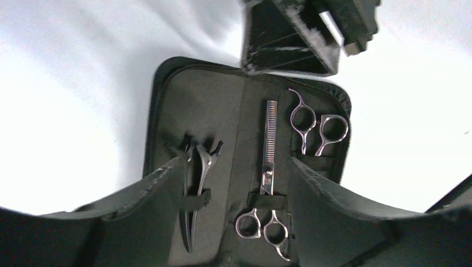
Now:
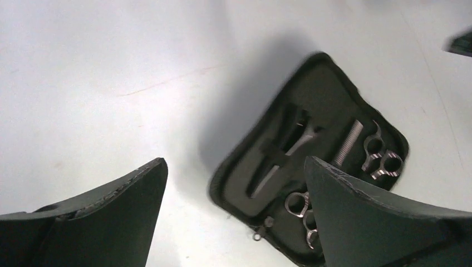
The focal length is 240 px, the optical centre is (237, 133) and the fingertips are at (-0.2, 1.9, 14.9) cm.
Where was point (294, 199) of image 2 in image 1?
[246, 221]
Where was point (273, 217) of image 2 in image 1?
[230, 252]
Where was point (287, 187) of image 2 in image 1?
[231, 212]
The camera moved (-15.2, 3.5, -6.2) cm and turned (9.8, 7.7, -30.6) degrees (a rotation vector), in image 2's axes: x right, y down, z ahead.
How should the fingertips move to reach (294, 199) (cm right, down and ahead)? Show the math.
In image 1: (246, 221)
Lens distortion: small
Corrected for the turn = (246, 221) rotated by (-9.8, -7.7, 30.6) degrees = (152, 254)
Disparity in x = 152 - 294 = -142 px
Pixels from centre = 152 - 237 = -85 px
Depth = (focal length * move right - pixels from centre * move ahead) / disparity = (240 * (-15.2) - (-85) * (-6.2)) / (-142) = (-3648 - 527) / (-142) = -4175 / (-142) = 29.4 cm
Right of the camera = (x - centre x) * depth / focal length = (294 - 237) * 29.4 / 240 = 7.0 cm
Down from the camera = (y - centre y) * depth / focal length = (199 - 133) * 29.4 / 240 = 8.1 cm
Offset = (right, down, depth) - fingertips = (7.0, 8.1, 29.4) - (-0.2, 1.9, 14.9) = (7.2, 6.2, 14.5) cm
Between the fingers? no
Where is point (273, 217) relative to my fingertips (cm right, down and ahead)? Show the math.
In image 1: (230, 252)
Lens distortion: small
Corrected for the turn = (230, 252) rotated by (-9.8, -7.7, 30.6) degrees = (116, 279)
Disparity in x = 116 - 273 = -157 px
Pixels from centre = 116 - 237 = -121 px
Depth = (focal length * move right - pixels from centre * move ahead) / disparity = (240 * (-15.2) - (-121) * (-6.2)) / (-157) = (-3648 - 750.2) / (-157) = -4398.2 / (-157) = 28.0 cm
Right of the camera = (x - centre x) * depth / focal length = (273 - 237) * 28.0 / 240 = 4.2 cm
Down from the camera = (y - centre y) * depth / focal length = (217 - 133) * 28.0 / 240 = 9.8 cm
Offset = (right, down, depth) - fingertips = (4.2, 9.8, 28.0) - (-0.2, 1.9, 14.9) = (4.4, 7.9, 13.1) cm
Between the fingers? no
